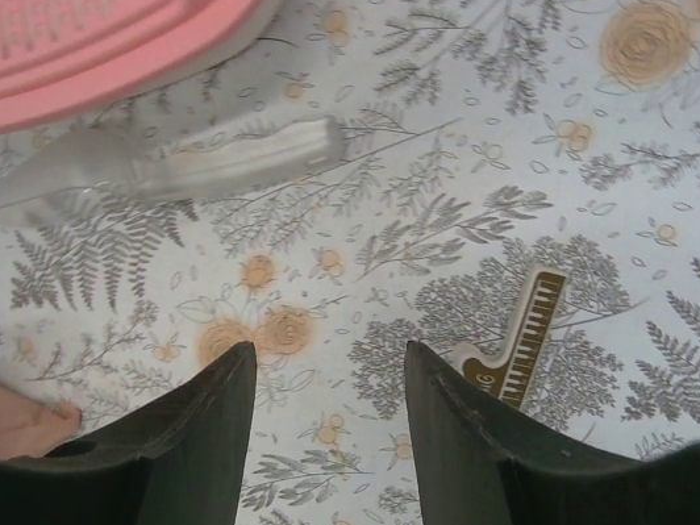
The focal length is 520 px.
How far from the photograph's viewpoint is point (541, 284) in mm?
274

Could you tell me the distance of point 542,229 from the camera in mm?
275

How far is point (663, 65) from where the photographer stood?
0.26 meters

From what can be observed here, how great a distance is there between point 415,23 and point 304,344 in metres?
0.19

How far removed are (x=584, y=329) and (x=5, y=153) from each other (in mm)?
376

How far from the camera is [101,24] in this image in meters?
0.22

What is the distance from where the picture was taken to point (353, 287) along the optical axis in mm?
298

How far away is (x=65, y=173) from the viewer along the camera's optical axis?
0.27 m

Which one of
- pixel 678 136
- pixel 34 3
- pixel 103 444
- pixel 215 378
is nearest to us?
pixel 103 444

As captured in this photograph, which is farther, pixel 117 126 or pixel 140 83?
pixel 117 126

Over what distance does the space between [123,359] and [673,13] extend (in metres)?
0.36

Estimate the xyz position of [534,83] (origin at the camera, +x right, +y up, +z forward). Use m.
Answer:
(0.095, 0.092, 0.271)

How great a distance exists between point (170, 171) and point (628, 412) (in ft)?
0.91

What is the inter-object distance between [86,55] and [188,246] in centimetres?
12.5

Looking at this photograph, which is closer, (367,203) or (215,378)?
(215,378)

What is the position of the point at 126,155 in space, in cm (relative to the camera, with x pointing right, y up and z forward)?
(-12.1, 5.8, 27.9)

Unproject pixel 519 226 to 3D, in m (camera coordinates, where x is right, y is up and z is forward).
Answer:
(0.090, 0.019, 0.278)

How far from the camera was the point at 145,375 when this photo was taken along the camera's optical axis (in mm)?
331

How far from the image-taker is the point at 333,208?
29.7 cm

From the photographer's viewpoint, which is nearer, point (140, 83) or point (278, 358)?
point (140, 83)

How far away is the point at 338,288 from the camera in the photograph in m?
0.30

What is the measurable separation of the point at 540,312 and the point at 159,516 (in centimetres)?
24.1

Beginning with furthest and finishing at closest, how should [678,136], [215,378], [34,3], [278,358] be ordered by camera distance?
[278,358], [678,136], [34,3], [215,378]
